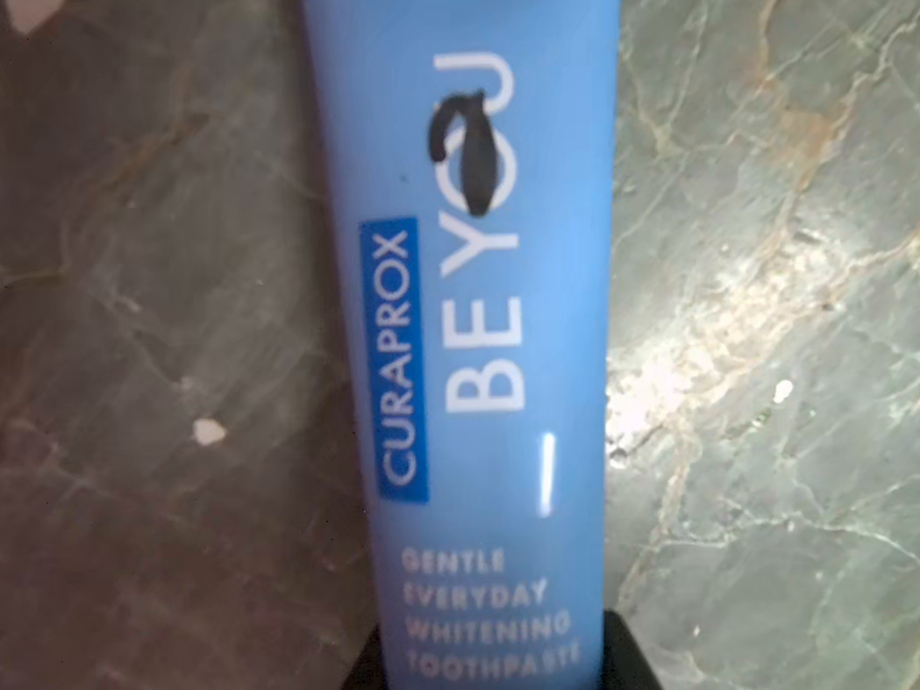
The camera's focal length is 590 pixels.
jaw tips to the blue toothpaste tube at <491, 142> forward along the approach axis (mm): 7
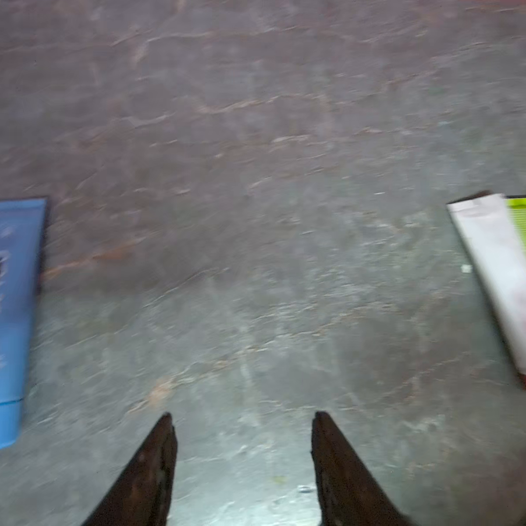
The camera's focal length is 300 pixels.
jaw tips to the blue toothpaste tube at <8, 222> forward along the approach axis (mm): 133
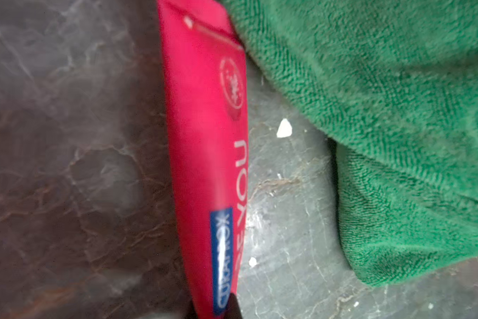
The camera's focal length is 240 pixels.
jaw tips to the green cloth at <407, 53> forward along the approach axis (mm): 40
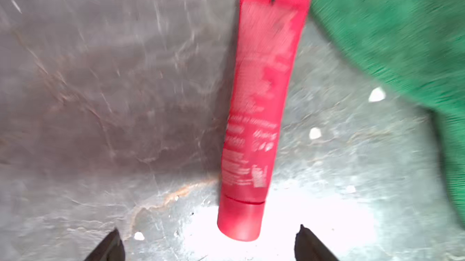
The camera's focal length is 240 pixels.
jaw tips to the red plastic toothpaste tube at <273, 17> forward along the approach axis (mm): 97
